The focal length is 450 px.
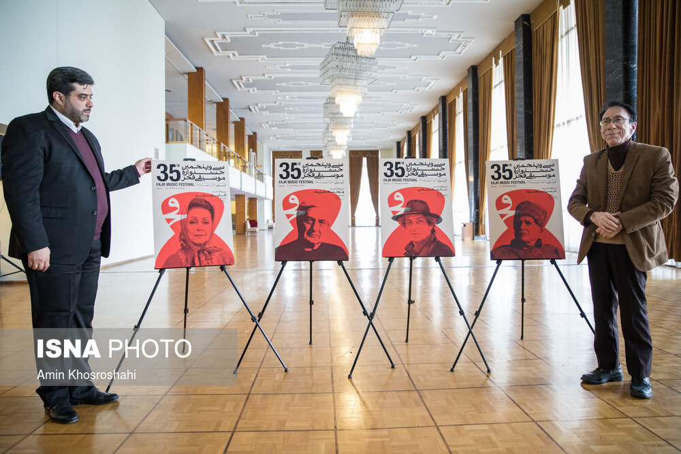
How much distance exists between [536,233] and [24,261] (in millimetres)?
3249

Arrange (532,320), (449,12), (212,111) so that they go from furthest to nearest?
(212,111)
(449,12)
(532,320)

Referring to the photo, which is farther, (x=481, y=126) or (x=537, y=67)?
(x=481, y=126)

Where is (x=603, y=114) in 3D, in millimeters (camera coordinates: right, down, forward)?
(1597, -682, 2711)

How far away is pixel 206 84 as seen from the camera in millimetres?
15930

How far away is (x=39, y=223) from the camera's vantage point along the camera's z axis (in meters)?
2.18

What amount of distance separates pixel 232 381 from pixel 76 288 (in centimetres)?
107

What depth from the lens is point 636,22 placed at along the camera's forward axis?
23.7ft

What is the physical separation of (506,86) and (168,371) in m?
11.9

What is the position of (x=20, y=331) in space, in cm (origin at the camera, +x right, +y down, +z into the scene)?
(-287, 94, 400)

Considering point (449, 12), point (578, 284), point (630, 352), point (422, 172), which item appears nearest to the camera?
point (630, 352)

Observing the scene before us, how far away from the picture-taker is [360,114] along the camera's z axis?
66.4ft

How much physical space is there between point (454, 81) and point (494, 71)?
298 centimetres

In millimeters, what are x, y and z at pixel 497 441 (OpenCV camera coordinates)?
(730, 998, 2078)

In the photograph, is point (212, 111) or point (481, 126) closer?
point (481, 126)

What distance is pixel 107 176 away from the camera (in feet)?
8.81

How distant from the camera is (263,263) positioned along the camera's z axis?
938cm

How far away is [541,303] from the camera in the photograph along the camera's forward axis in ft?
16.1

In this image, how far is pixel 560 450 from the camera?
200 centimetres

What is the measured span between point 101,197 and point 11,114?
459 centimetres

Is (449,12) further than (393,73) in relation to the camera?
No

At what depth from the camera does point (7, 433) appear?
2.17 meters

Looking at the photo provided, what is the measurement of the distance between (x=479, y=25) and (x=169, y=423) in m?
11.9
